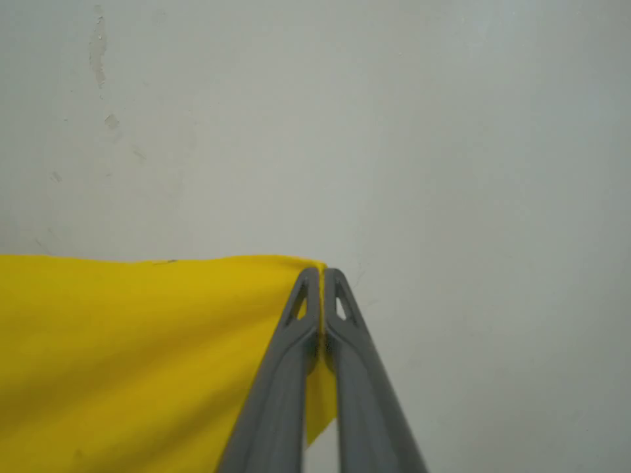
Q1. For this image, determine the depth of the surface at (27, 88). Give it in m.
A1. 0.359 metres

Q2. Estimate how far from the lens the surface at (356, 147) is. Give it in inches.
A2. 14.1 inches

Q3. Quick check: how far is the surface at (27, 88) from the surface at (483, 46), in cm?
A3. 48.6 centimetres

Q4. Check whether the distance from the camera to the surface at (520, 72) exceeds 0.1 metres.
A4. yes

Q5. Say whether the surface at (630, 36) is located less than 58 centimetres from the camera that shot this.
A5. yes

